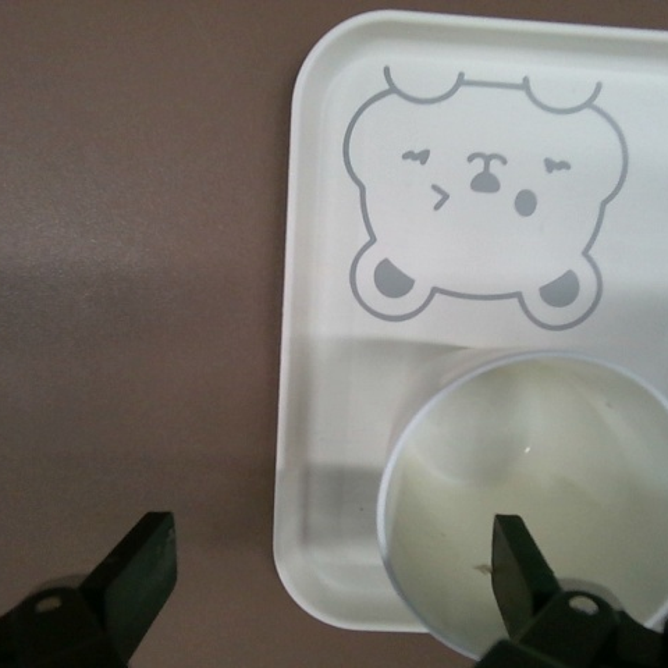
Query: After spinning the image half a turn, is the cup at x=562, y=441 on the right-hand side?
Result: no
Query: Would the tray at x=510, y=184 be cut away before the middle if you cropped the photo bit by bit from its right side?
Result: yes
